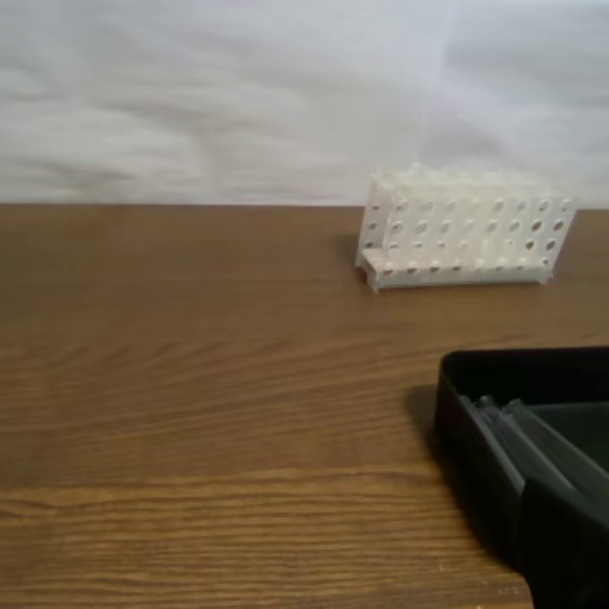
Calculate the distance from the rack at (466,229) to the tray at (469,415).
1. 22 centimetres
2. 12 centimetres
Answer:
1
What depth would a depth sensor at the camera report for the rack?
1. 28 centimetres
2. 76 centimetres
3. 46 centimetres
Answer:
3
Before the grasp: does the rack fit within a 5 centimetres grip aperture?
1. Yes
2. No
Answer:
2
How long is the rack in actual size?
1. 8 centimetres
2. 38 centimetres
3. 4 centimetres
4. 18 centimetres
Answer:
4
What's the z-distance of the tray from the camera?
1. 14 centimetres
2. 3 centimetres
3. 29 centimetres
4. 6 centimetres
Answer:
3
